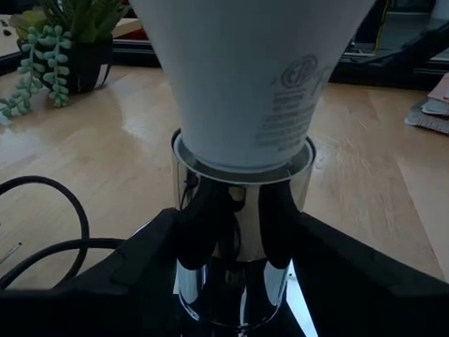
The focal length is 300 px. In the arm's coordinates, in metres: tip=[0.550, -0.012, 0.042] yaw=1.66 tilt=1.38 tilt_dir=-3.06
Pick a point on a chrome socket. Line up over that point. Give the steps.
Chrome socket: pixel (240, 234)
Where the gripper would land: (226, 297)
Offset right in the image ≈ -0.001 m
Offset up in the image ≈ -0.020 m, after correcting for the viewing angle (in raw pixels, the point is above the landing spot)
Image right, in the arm's axes = (cos(yaw), sin(yaw)) = (cos(1.66), sin(1.66)) = (-0.089, 0.996)
Image up, in the arm's axes = (-sin(yaw), cos(yaw)) = (-0.996, -0.089)
Move = offset right × image right + offset up × image up = -0.001 × (-0.089, 0.996) + (-0.020) × (-0.996, -0.089) = (0.020, 0.001) m
New position = tip + move = (0.550, -0.012) + (0.020, 0.001) = (0.570, -0.011) m
Length of the move = √(0.020² + 0.001²) = 0.02002 m
Lined up before the move (within 0.02 m)? 0.02002 ≥ 0.02, so no
